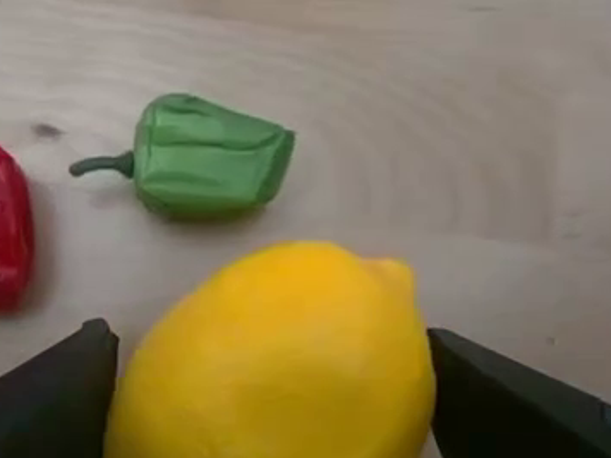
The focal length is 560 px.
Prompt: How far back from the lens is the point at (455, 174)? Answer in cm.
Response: 14.3

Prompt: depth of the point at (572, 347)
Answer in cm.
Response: 14.1

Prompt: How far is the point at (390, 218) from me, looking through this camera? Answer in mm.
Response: 138

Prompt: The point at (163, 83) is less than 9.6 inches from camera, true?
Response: yep

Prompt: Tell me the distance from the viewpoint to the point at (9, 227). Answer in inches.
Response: 4.0

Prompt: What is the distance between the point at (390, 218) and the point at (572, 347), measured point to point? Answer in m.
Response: 0.053

